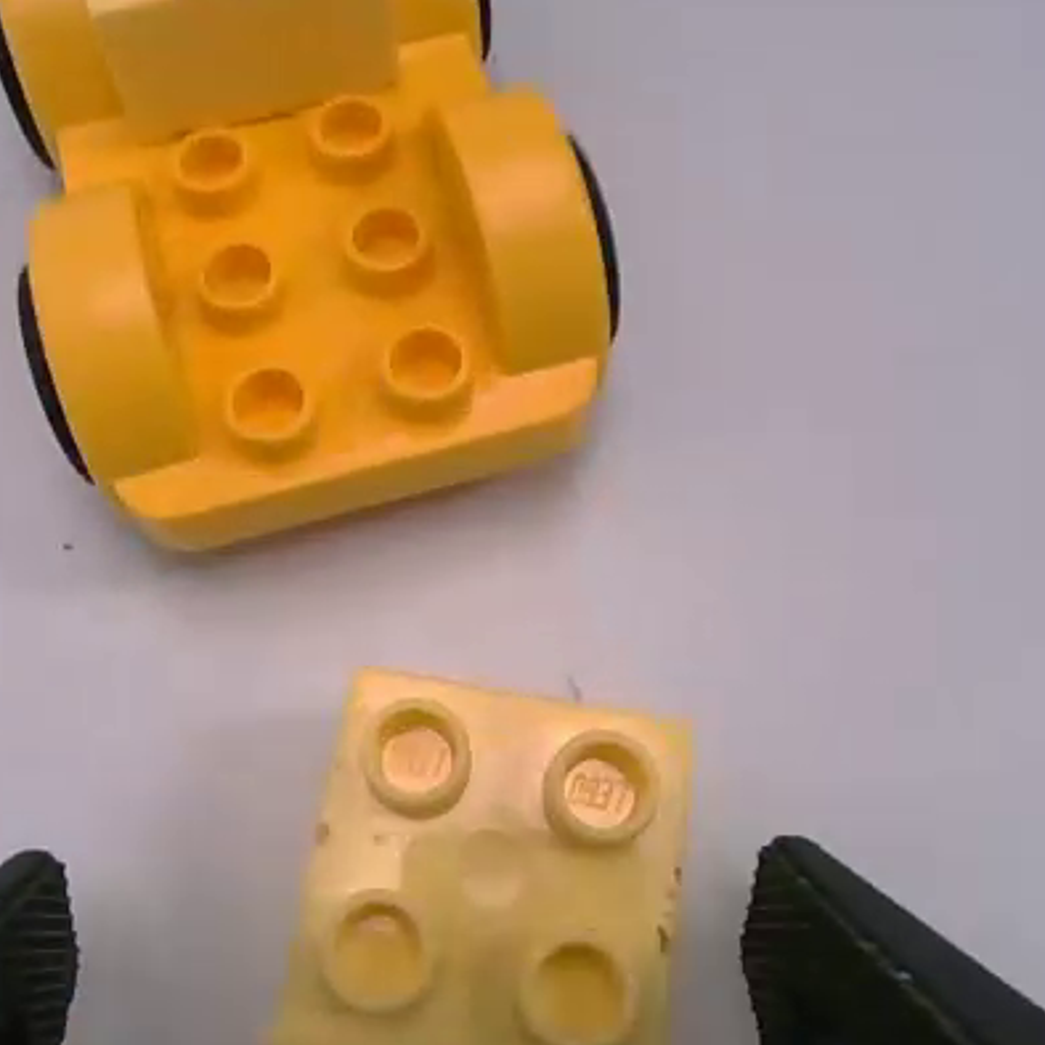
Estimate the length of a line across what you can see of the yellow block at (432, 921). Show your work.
True span ≈ 3.2 cm
Opposite edges: (300, 909), (672, 943)
Apparent span = √((672 - 300)² + (943 - 909)²) = 374 px
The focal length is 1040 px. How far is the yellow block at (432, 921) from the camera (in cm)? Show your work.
Distance from the camera = focal length · true span / apparent span = 1040 · 3.2 / 374 = 8.9 cm
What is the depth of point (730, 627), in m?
0.116
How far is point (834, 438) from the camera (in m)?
0.124
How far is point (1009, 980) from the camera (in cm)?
10.1
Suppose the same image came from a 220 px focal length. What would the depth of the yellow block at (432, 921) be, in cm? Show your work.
Distance from the camera = focal length · true span / apparent span = 220 · 3.2 / 374 = 1.9 cm
